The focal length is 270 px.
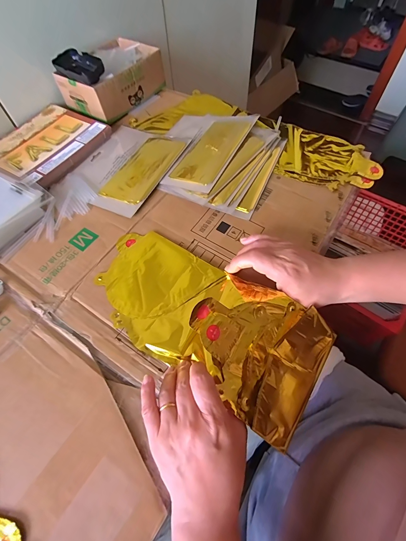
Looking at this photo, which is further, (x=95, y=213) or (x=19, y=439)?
(x=95, y=213)

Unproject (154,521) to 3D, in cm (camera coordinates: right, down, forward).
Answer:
(-4.4, 23.0, 24.8)

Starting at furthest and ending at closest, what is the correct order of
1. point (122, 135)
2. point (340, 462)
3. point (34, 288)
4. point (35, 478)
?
point (122, 135)
point (34, 288)
point (340, 462)
point (35, 478)

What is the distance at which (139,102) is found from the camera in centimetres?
57.4

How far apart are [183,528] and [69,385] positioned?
17.8 centimetres

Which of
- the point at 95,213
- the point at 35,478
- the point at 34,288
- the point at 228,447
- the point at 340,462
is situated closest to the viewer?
the point at 228,447

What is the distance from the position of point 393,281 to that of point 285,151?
27.9 cm

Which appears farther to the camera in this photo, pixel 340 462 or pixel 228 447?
pixel 340 462

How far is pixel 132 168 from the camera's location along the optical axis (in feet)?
1.512

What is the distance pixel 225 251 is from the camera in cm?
38.4

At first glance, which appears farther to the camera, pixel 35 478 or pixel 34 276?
pixel 34 276

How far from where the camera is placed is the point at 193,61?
96.5 centimetres

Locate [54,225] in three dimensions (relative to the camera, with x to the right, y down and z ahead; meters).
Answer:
(-0.230, -0.070, 0.418)

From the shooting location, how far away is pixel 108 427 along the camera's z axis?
0.281 m

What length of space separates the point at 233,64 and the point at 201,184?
0.983m

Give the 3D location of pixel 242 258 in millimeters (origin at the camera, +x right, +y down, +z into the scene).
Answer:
(45, -14, 312)

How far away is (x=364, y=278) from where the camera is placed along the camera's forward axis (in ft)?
1.005

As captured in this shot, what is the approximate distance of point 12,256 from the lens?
39.5 centimetres

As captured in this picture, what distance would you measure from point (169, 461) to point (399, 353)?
23.18 inches

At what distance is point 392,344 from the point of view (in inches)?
23.48

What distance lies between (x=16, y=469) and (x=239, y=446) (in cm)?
22.0

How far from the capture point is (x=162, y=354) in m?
0.316

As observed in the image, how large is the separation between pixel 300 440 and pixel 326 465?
0.053m
